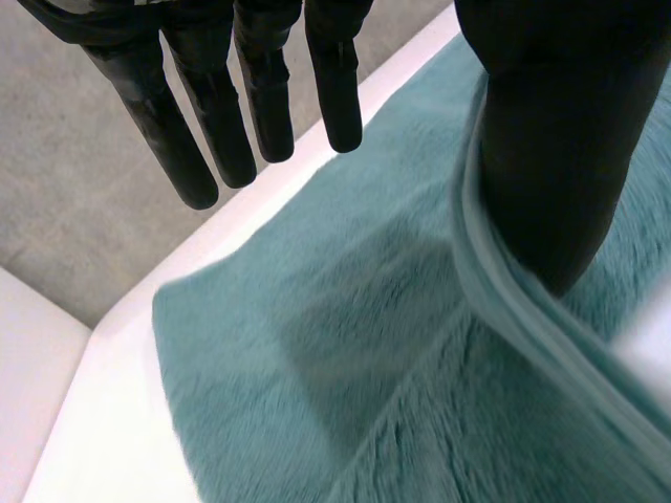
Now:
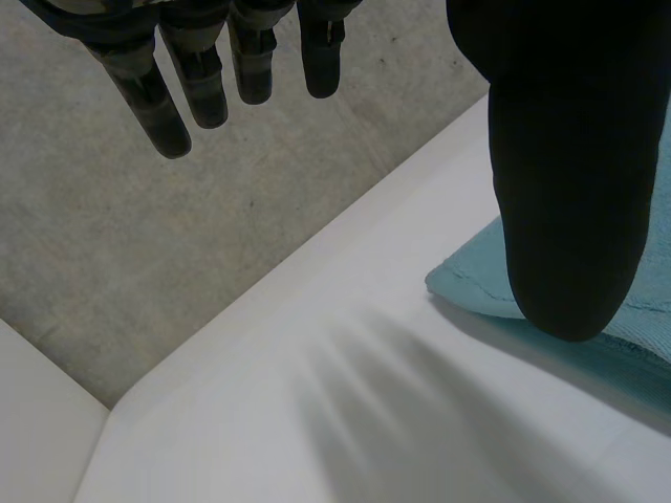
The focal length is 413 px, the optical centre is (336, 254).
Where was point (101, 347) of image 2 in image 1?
[75, 268]
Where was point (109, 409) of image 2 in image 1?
[91, 329]
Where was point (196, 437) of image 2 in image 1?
[172, 341]
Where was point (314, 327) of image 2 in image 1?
[288, 227]
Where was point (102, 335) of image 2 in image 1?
[75, 256]
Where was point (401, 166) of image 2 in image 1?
[382, 65]
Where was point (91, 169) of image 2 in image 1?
[36, 71]
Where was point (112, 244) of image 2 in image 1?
[73, 158]
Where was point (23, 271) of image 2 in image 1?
out of view
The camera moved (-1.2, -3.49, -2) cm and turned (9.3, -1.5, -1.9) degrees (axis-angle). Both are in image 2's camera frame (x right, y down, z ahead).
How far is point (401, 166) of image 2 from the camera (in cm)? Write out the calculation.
In image 1: (382, 65)
Lens distortion: small
Corrected for the turn = (382, 65) rotated by (-9.3, 1.5, 1.9) degrees = (395, 142)
Parallax in y = 142 − 166 = -24 px
Pixels from centre = 142 − 254 = -112 px
Depth = (focal length × move down − pixels from centre × move ahead) ÷ parallax = (413 × (-3.49) − (-112) × (-2)) ÷ (-24) = (-1441.37 − 224) ÷ (-24) = -1665.37 ÷ (-24) = 69.4 cm
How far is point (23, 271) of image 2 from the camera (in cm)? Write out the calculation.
In image 1: out of view, so can't triangulate
Depth by eye ≈ 55.2 cm
